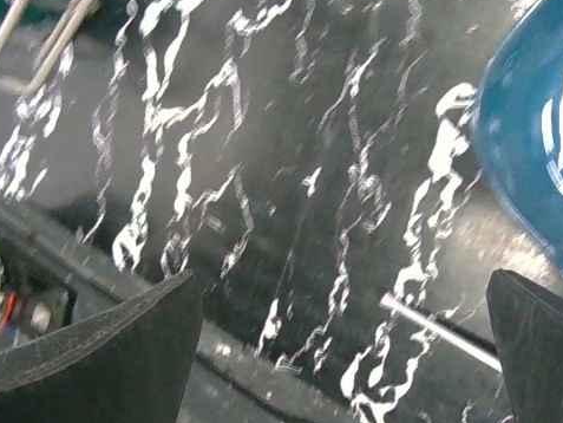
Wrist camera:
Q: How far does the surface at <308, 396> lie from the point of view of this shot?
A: About 0.343 m from the camera.
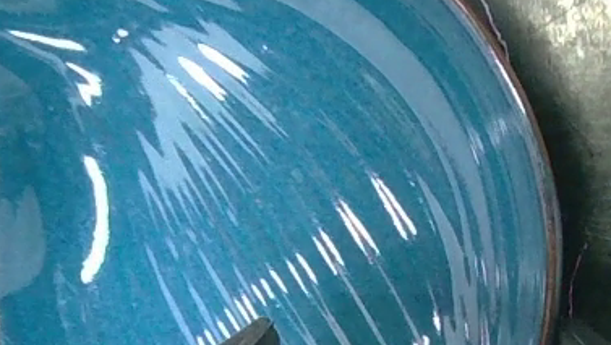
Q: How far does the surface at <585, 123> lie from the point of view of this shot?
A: About 0.144 m from the camera.
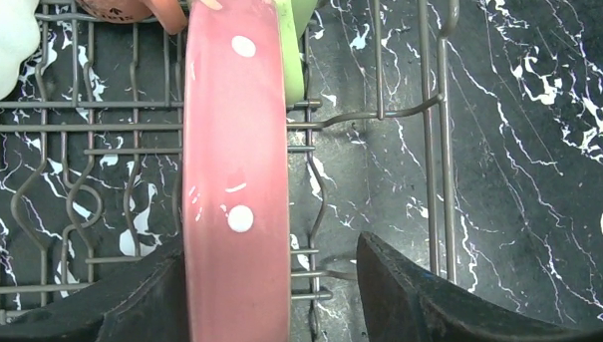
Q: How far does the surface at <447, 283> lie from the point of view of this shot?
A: About 0.095 m from the camera.
